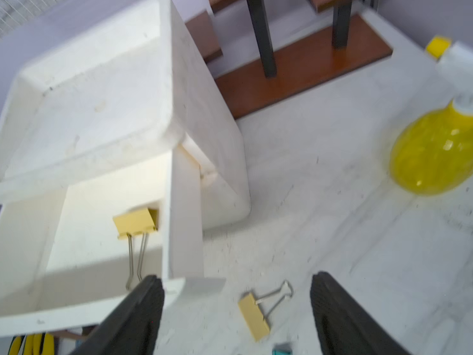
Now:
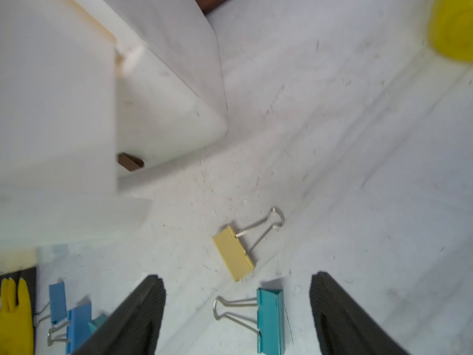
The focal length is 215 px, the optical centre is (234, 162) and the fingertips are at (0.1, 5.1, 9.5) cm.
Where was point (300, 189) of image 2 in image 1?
[305, 268]
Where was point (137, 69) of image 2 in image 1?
[211, 185]
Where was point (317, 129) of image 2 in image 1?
[318, 223]
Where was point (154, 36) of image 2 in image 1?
[220, 162]
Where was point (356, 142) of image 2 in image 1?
[345, 237]
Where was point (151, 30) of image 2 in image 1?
[219, 158]
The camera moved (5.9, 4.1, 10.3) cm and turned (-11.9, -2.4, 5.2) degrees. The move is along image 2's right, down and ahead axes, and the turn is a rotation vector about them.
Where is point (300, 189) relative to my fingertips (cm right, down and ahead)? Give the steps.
Match in image 1: (305, 268)
Lens distortion: small, but non-square pixels can throw off triangulation
Depth by eye ~ 24.0 cm
Right of the camera ~ 7.4 cm
Down from the camera ~ 2.8 cm
From the fingertips = (right, down, depth) - fingertips = (7.4, 2.8, 24.0) - (0.1, 5.1, 9.5) = (7.3, -2.3, 14.5) cm
Between the fingers? no
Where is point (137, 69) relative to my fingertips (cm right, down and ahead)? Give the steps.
Match in image 1: (211, 185)
Lens distortion: small
Corrected for the turn = (211, 185) rotated by (11.9, 2.4, -5.2) degrees = (220, 142)
Disparity in x = 220 - 137 = 83 px
Pixels from centre = 220 - 234 = -14 px
Depth = (focal length * move right - pixels from centre * move ahead) / disparity = (215 * 5.9 - (-14) * 10.3) / 83 = (1268.5 - (-144.2)) / 83 = 1412.7 / 83 = 17.0 cm
Right of the camera ~ -7.7 cm
Down from the camera ~ -6.9 cm
From the fingertips = (right, down, depth) - fingertips = (-7.7, -6.9, 17.0) - (0.1, 5.1, 9.5) = (-7.8, -12.0, 7.5) cm
Between the fingers? no
